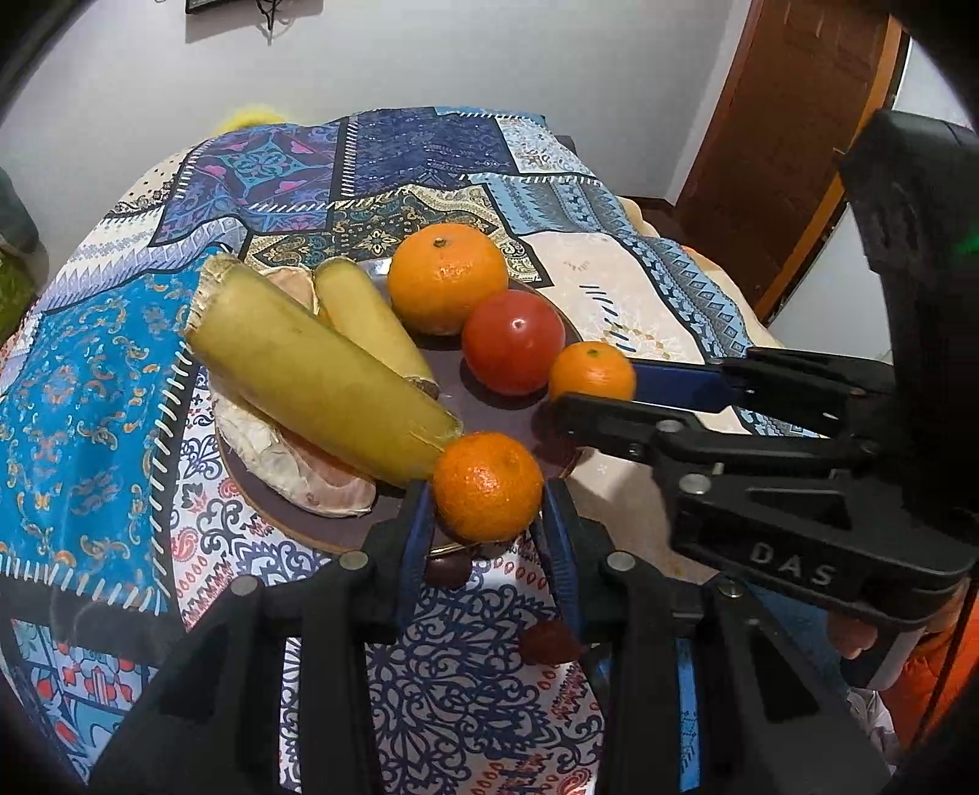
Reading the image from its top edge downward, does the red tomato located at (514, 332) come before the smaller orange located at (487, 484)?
Yes
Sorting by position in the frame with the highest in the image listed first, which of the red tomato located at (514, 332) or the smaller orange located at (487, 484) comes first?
The red tomato
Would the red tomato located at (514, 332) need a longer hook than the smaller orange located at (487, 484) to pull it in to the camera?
Yes
